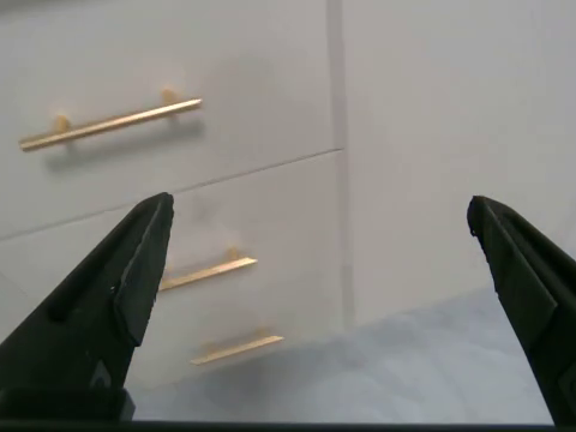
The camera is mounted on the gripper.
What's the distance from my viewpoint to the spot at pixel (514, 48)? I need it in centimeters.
I'd say 43.6 centimeters.
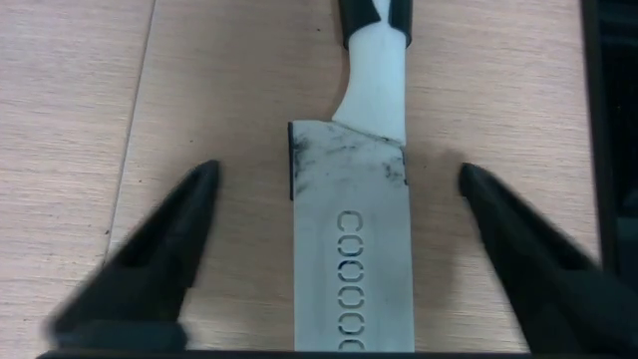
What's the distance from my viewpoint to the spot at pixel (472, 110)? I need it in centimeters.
I'd say 13.8 centimeters.
